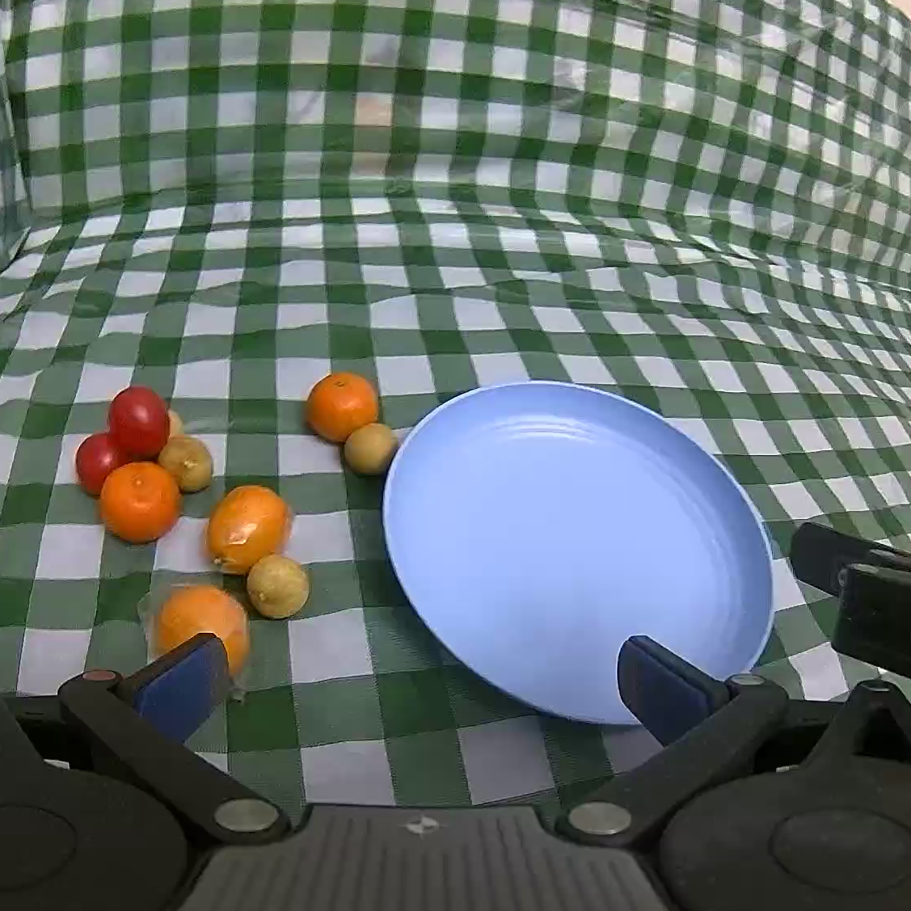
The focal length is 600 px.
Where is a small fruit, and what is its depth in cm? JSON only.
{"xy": [279, 581], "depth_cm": 24.1}
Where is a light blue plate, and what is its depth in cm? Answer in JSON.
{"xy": [557, 522], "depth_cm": 30.4}
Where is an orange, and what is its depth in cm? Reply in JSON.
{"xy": [140, 500], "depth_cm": 25.0}
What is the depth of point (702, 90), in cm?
48.3
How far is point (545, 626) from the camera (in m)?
0.263
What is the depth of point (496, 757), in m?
0.221
